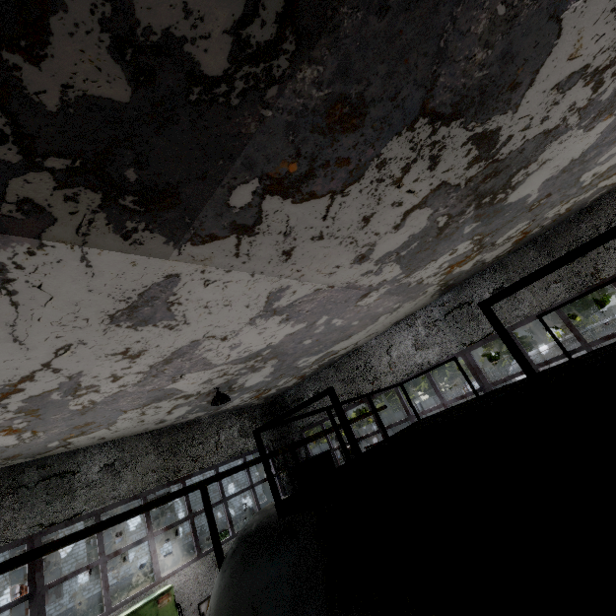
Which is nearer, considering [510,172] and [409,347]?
[510,172]

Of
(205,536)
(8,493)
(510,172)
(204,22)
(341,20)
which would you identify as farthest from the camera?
(205,536)

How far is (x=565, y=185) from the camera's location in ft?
21.3

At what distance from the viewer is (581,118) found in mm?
4614

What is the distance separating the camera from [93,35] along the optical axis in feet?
6.11

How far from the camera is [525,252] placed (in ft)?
29.5

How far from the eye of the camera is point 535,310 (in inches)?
345

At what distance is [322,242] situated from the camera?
4803 mm

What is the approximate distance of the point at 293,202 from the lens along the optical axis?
3774mm

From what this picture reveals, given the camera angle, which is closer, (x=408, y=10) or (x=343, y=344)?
(x=408, y=10)

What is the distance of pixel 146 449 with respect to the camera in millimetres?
10646

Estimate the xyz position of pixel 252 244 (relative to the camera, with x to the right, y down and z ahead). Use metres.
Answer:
(-0.73, -0.84, 4.18)

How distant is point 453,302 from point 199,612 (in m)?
12.1

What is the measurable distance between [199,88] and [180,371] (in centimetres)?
610

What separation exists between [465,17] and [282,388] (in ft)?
42.2

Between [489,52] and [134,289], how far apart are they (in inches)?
182

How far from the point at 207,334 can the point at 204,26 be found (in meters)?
4.80

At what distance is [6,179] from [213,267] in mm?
2194

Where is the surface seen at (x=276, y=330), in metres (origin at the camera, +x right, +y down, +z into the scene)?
(-0.73, 0.52, 7.29)

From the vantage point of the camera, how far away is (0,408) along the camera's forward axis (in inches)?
212

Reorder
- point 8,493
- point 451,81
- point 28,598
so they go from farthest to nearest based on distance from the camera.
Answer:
point 8,493, point 28,598, point 451,81

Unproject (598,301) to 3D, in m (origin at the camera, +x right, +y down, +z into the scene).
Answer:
(31.30, -0.75, 34.13)

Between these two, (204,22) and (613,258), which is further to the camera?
(613,258)
